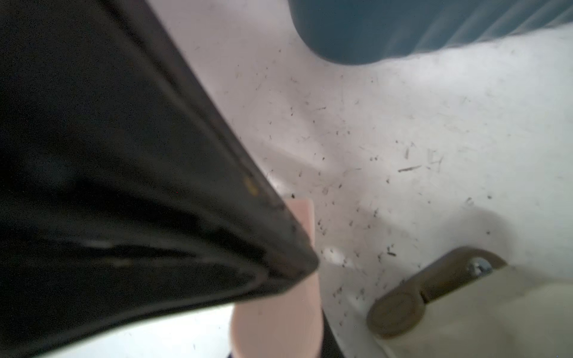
Getting the TCP in line with the dark teal bin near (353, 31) takes 3.1 cm right and 10.1 cm up.
From the look of it, the dark teal bin is 8.9 cm from the camera.
